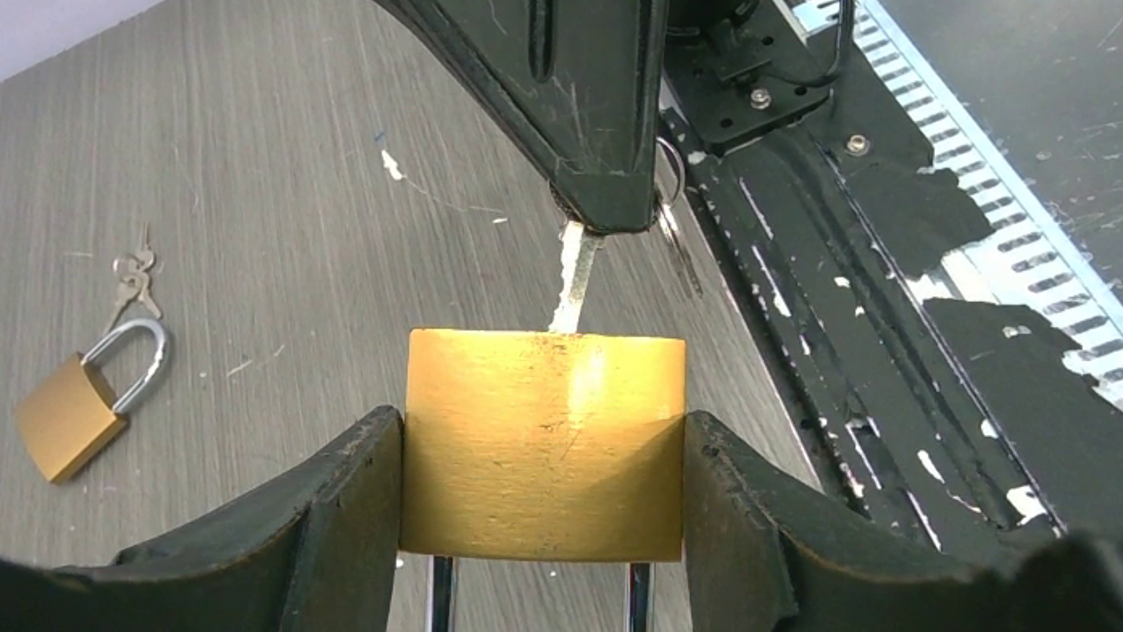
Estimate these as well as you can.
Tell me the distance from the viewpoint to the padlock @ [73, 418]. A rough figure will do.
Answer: Approximately 16 inches.
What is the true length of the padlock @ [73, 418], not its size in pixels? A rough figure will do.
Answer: Best guess, 4 inches.
